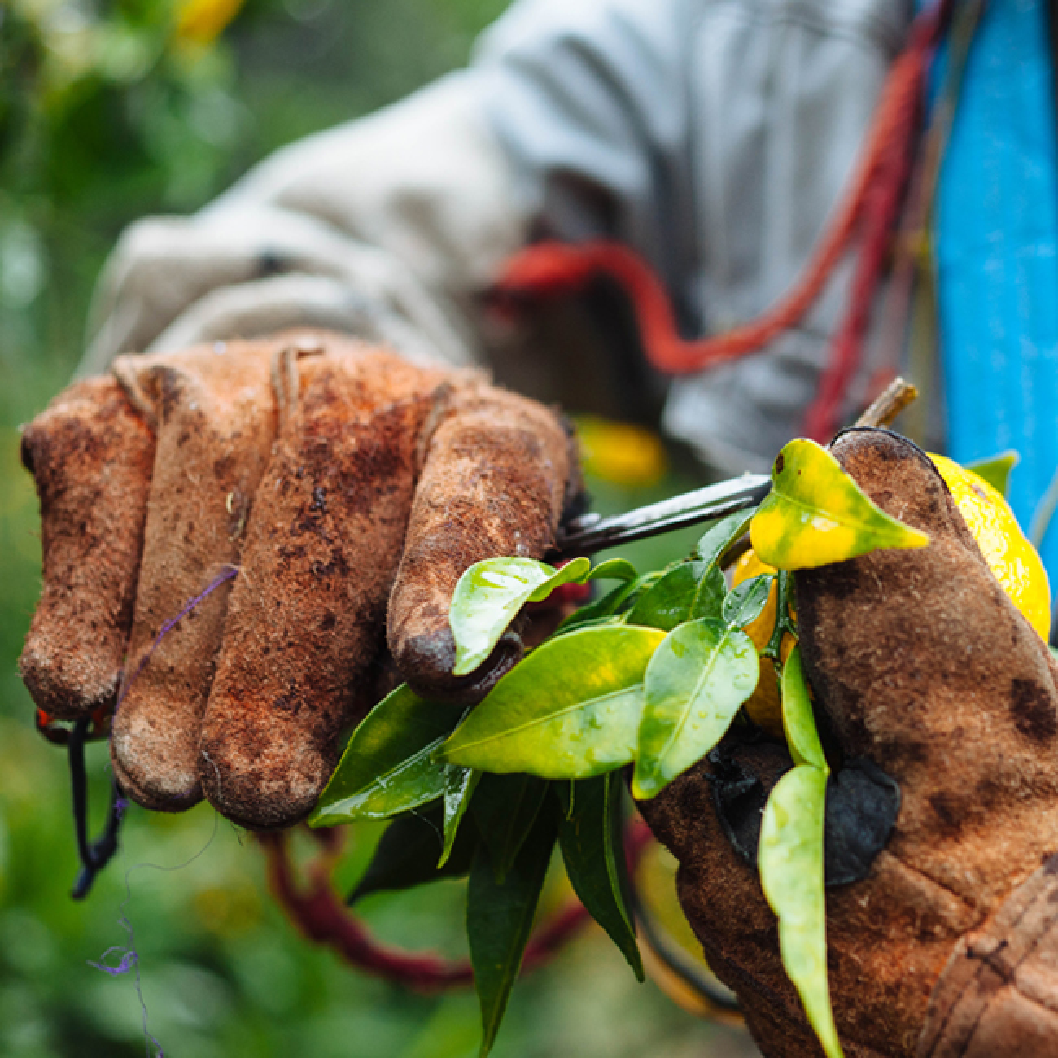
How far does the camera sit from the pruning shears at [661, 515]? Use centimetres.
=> About 28.8 cm
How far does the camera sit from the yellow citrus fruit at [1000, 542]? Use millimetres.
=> About 266 mm
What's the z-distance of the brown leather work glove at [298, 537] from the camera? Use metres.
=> About 0.280 m
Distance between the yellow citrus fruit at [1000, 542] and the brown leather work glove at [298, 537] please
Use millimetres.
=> About 141 mm
